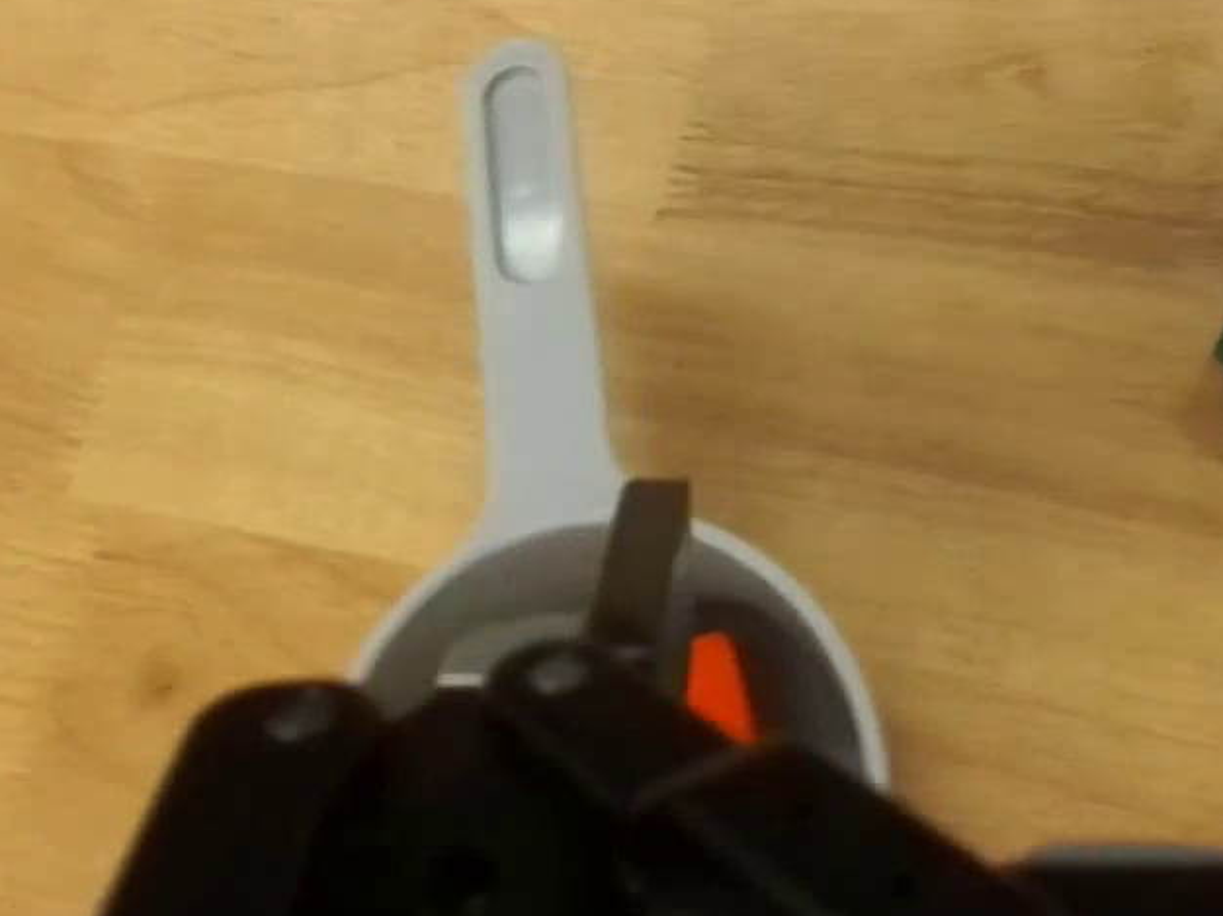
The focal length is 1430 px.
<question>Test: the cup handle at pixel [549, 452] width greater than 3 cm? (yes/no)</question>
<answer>no</answer>
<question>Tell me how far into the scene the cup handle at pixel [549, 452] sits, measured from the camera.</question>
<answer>Depth: 21.8 cm.</answer>
